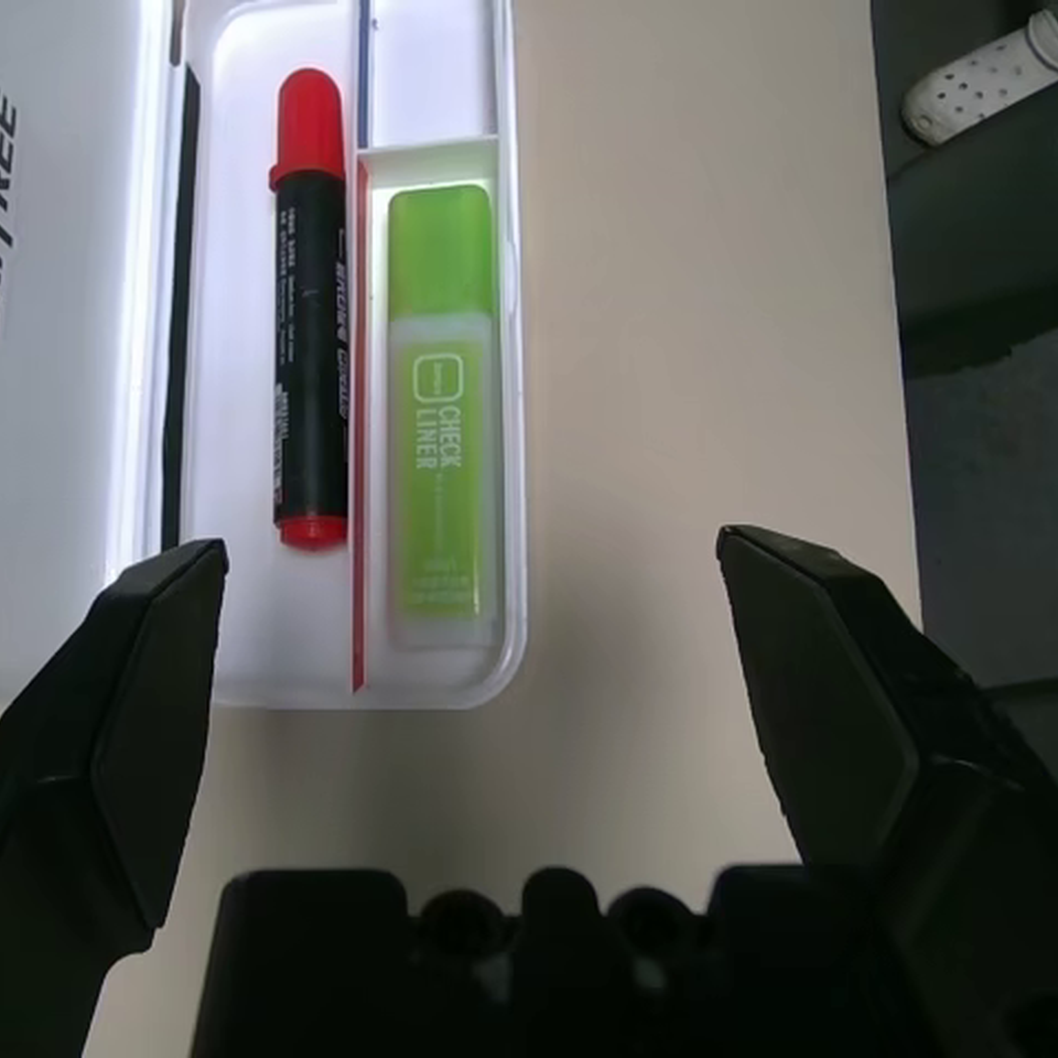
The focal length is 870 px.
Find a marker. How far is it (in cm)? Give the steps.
Pixel: (307, 177)
Opposite edges: (279, 309), (347, 309)
Size in the image = 347 - 279 = 68 px
Real size: about 1.6 cm
Depth = focal length * real size / size in the image = 870 * 1.6 / 68 = 20.5 cm
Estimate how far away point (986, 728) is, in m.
0.078
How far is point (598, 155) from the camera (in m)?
0.221
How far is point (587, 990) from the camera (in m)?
0.058
